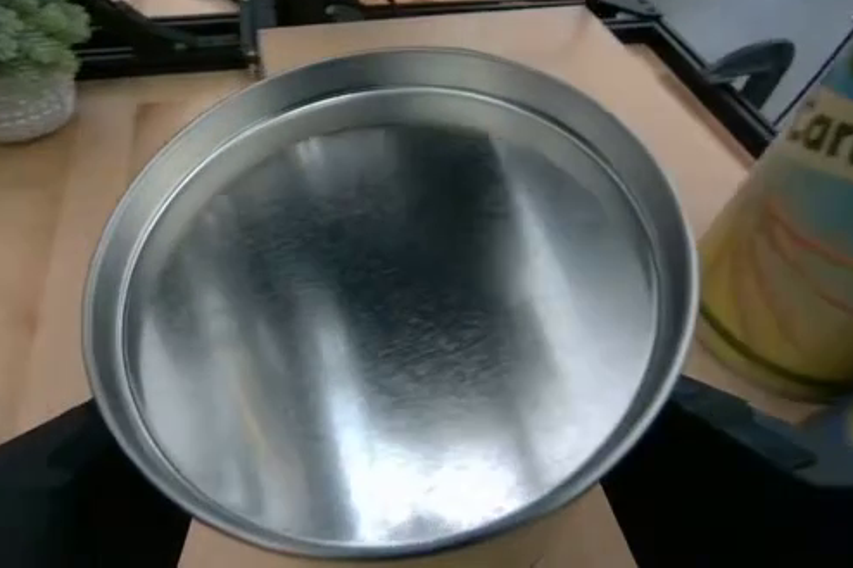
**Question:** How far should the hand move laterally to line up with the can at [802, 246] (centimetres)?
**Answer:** Right: 11.0 centimetres

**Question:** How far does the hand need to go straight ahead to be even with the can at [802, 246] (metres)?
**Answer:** 0.044 metres

